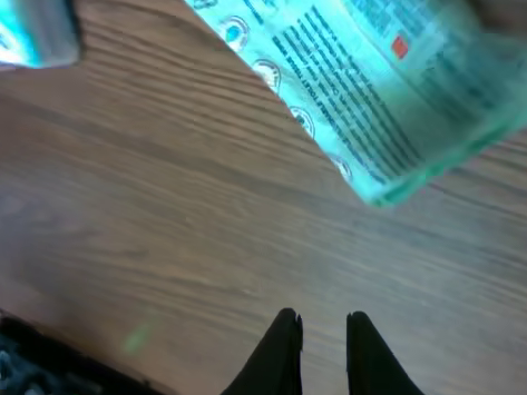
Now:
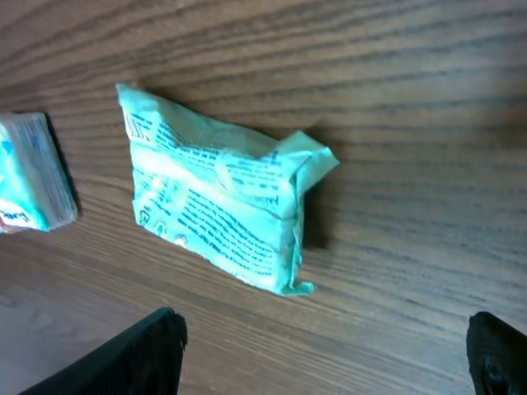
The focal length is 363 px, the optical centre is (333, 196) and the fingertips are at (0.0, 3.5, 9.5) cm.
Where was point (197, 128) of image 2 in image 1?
out of view
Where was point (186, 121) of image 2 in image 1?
out of view
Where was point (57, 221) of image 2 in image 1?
[52, 57]
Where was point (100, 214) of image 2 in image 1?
[116, 56]
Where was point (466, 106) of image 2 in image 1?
out of view
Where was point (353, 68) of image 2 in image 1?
out of view
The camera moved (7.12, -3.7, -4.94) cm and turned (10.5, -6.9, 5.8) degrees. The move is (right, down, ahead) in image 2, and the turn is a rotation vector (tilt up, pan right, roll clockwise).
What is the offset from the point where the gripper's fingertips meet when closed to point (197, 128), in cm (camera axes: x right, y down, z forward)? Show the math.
Same point in image 1: out of view, so can't triangulate
Depth by eye: about 16.4 cm
Right of the camera = (x - centre x) * depth / focal length = (197 - 333) * 16.4 / 363 = -6.1 cm
Down from the camera = (y - centre y) * depth / focal length = (128 - 196) * 16.4 / 363 = -3.1 cm
Offset = (right, down, depth) - fingertips = (-6.1, -3.1, 16.4) - (0.0, 3.5, 9.5) = (-6.1, -6.6, 6.9) cm
If I closed now, would that point be between the fingertips? no
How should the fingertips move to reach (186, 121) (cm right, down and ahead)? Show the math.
Same point in image 1: out of view, so can't triangulate
Depth by eye: about 16.5 cm
Right of the camera = (x - centre x) * depth / focal length = (186 - 333) * 16.5 / 363 = -6.7 cm
Down from the camera = (y - centre y) * depth / focal length = (121 - 196) * 16.5 / 363 = -3.4 cm
Offset = (right, down, depth) - fingertips = (-6.7, -3.4, 16.5) - (0.0, 3.5, 9.5) = (-6.7, -6.9, 7.0) cm
If I closed now, would that point be between the fingertips? no
